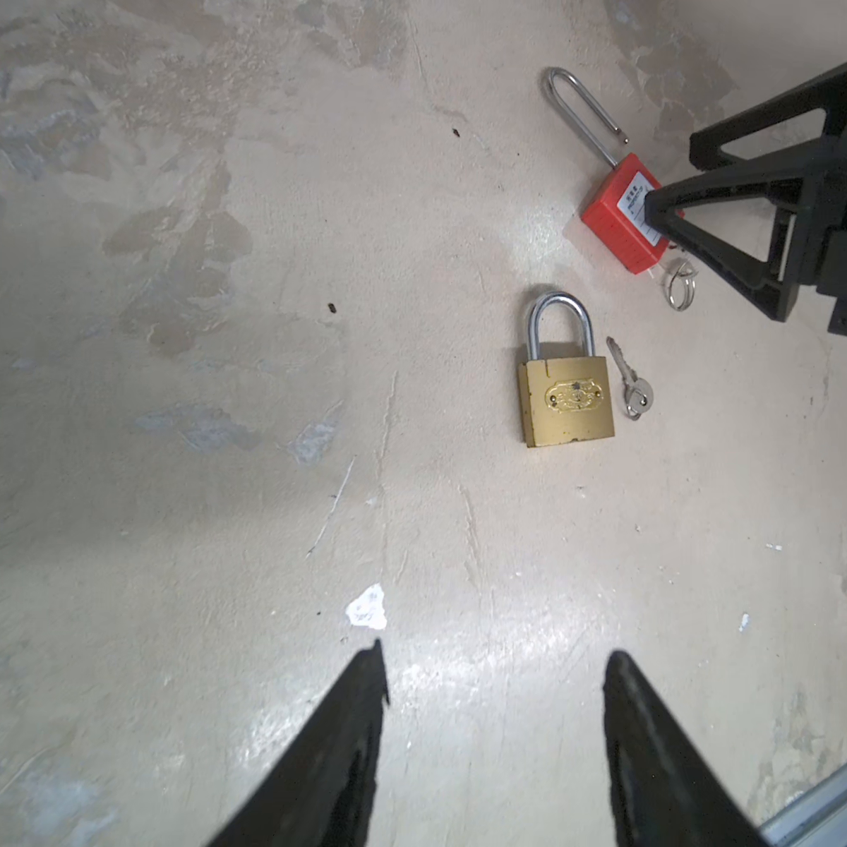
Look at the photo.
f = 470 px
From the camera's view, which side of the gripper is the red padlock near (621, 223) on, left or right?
Right
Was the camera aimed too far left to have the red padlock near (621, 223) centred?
Yes
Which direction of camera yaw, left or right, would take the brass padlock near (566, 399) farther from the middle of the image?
Left
